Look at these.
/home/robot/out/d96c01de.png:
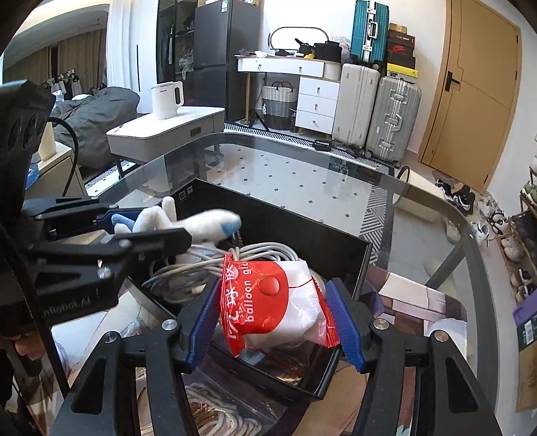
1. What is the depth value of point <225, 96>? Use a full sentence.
The estimated depth of point <225, 96> from the camera is 1921 millimetres.
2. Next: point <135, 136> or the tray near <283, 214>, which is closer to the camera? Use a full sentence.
Of point <135, 136> and the tray near <283, 214>, nearest the camera position is the tray near <283, 214>.
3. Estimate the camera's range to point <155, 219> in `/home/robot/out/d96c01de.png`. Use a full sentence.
Seen from the camera, point <155, 219> in `/home/robot/out/d96c01de.png` lies at a depth of 142 millimetres.
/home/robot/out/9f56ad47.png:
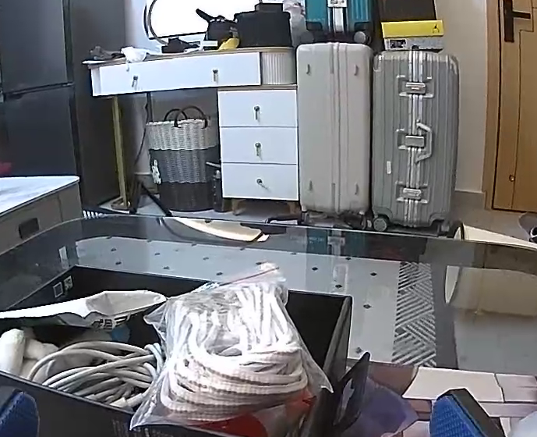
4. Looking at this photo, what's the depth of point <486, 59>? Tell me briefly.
Point <486, 59> appears at a camera distance of 2063 millimetres.
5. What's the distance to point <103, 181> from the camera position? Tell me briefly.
Point <103, 181> appears at a camera distance of 2377 millimetres.
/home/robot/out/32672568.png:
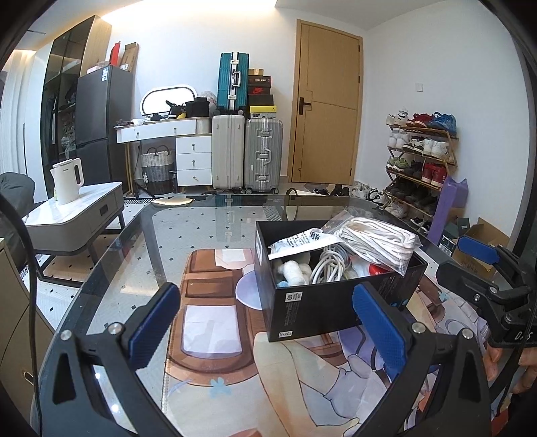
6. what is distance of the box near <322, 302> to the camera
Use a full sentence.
Along the camera's viewing axis, the box near <322, 302> is 159 millimetres out.
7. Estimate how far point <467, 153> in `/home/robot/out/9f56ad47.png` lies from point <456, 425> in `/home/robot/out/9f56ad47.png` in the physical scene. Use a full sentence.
A straight line from point <456, 425> in `/home/robot/out/9f56ad47.png` to point <467, 153> in `/home/robot/out/9f56ad47.png` would be 2356 millimetres long.
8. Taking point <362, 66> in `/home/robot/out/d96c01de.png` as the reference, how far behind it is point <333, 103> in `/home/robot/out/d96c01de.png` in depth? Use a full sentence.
How much farther point <333, 103> in `/home/robot/out/d96c01de.png` is than point <362, 66> in `/home/robot/out/d96c01de.png` from the camera: 308 millimetres.
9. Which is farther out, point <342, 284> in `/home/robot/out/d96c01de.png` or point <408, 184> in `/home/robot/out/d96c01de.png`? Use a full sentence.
Depth comparison of point <342, 284> in `/home/robot/out/d96c01de.png` and point <408, 184> in `/home/robot/out/d96c01de.png`: the farther is point <408, 184> in `/home/robot/out/d96c01de.png`.
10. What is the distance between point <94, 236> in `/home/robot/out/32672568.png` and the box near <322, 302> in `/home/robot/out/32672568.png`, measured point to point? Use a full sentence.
Between point <94, 236> in `/home/robot/out/32672568.png` and the box near <322, 302> in `/home/robot/out/32672568.png`, the distance is 1047 millimetres.
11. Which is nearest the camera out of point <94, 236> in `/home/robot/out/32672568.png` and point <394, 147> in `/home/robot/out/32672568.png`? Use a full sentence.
The nearer to the camera, of point <94, 236> in `/home/robot/out/32672568.png` and point <394, 147> in `/home/robot/out/32672568.png`, is point <94, 236> in `/home/robot/out/32672568.png`.
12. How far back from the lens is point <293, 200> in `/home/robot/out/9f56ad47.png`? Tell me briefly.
Point <293, 200> in `/home/robot/out/9f56ad47.png` lies at roughly 2068 millimetres from the camera.
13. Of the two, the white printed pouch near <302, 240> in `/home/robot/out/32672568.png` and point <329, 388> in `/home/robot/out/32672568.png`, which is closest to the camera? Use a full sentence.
For the white printed pouch near <302, 240> in `/home/robot/out/32672568.png` versus point <329, 388> in `/home/robot/out/32672568.png`, closer to the camera is point <329, 388> in `/home/robot/out/32672568.png`.
